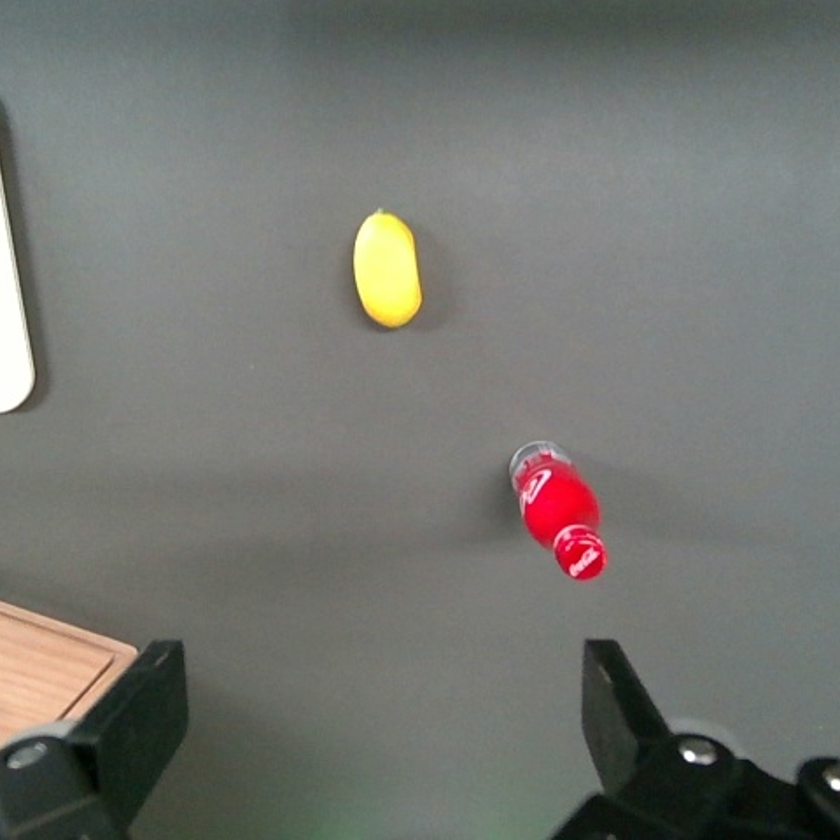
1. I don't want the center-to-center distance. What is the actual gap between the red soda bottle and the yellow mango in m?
about 0.14 m
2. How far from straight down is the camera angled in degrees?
about 12 deg
